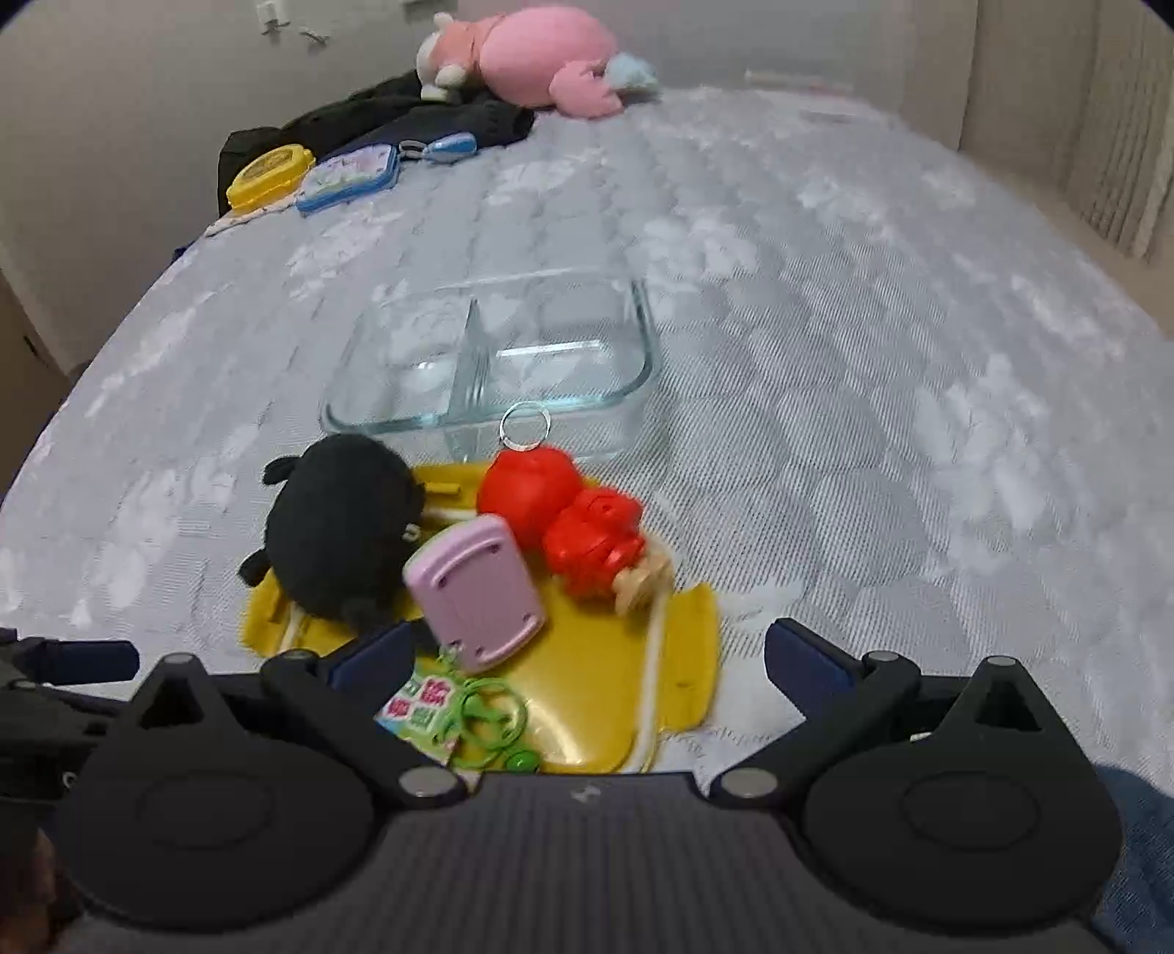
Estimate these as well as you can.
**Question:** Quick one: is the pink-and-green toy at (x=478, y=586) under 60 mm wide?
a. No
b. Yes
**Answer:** b. Yes

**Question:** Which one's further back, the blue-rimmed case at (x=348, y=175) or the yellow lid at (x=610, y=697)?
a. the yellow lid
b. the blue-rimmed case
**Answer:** b. the blue-rimmed case

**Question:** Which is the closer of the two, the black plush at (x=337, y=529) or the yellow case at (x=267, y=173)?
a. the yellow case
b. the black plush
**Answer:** b. the black plush

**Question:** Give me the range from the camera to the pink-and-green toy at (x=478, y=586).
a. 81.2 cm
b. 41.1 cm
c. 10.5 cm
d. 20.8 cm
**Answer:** d. 20.8 cm

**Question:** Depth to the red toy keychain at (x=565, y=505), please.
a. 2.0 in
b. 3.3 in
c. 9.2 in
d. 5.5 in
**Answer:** c. 9.2 in

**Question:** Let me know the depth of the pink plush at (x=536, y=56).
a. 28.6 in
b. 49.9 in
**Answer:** a. 28.6 in

